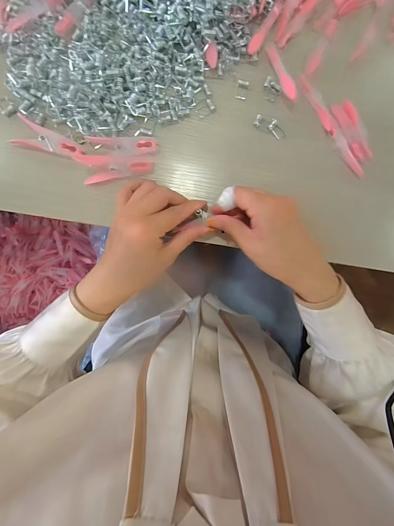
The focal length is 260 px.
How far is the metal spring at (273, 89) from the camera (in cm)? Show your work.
Endpoints: (265, 79), (280, 95)
Real span ≈ 2.7 cm
Span in pixels = √((280 − 265)² + (95 − 79)²) = 22 px
Depth = focal length × real span ÷ span in pixels = 260 × 2.7 ÷ 22 = 31.9 cm
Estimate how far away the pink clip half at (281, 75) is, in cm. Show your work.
Endpoints: (271, 44), (294, 101)
Real span ≈ 7.6 cm
Span in pixels = √((294 − 271)² + (101 − 44)²) = 61 px
Depth = focal length × real span ÷ span in pixels = 260 × 7.6 ÷ 61 = 32.4 cm
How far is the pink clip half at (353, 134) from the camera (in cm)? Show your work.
Endpoints: (340, 103), (369, 159)
Real span ≈ 7.7 cm
Span in pixels = √((369 − 340)² + (159 − 103)²) = 63 px
Depth = focal length × real span ÷ span in pixels = 260 × 7.7 ÷ 63 = 31.8 cm
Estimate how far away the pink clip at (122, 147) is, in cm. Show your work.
Endpoints: (91, 146), (158, 146)
Real span ≈ 7.7 cm
Span in pixels = 158 − 91 = 67 px
Depth = focal length × real span ÷ span in pixels = 260 × 7.7 ÷ 67 = 29.9 cm
